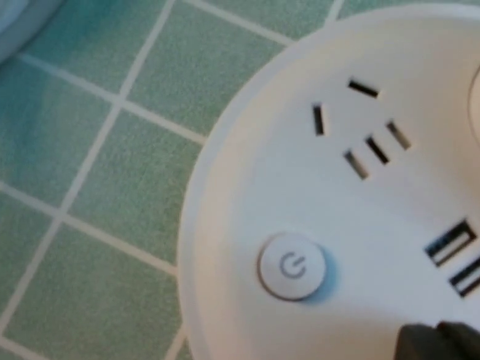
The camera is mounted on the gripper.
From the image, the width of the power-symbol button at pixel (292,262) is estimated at 15 millimetres.
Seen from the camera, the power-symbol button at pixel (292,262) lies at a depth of 124 millimetres.
